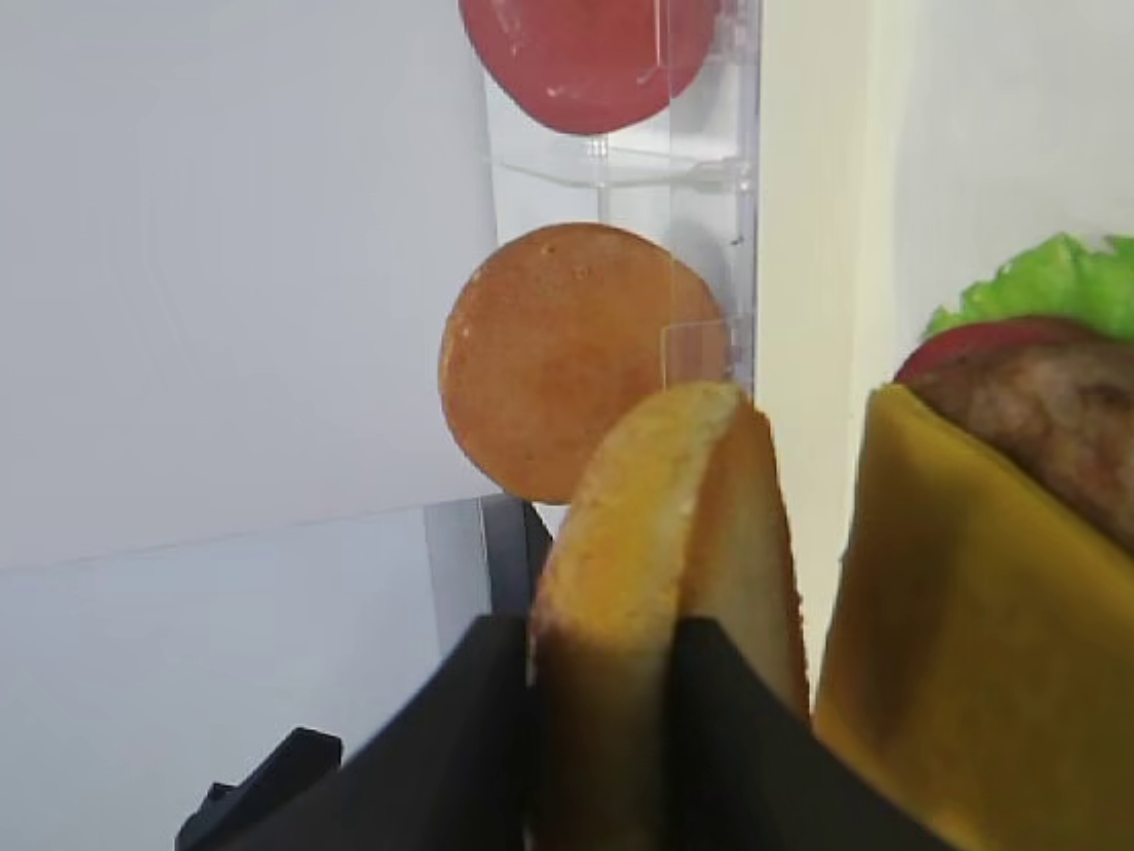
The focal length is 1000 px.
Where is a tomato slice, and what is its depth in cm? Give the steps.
Position in the image: (1030, 329)
Endpoints: (906, 359), (1074, 321)
Apparent span = √((1074 − 906)² + (359 − 321)²) = 172 px
True span ≈ 2.9 cm
Depth = focal length × true span / apparent span = 1000 × 2.9 / 172 = 16.9 cm
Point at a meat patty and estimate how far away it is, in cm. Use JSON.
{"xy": [1093, 420], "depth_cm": 13.2}
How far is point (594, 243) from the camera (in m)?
0.319
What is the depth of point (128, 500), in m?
0.739
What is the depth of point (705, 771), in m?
0.092
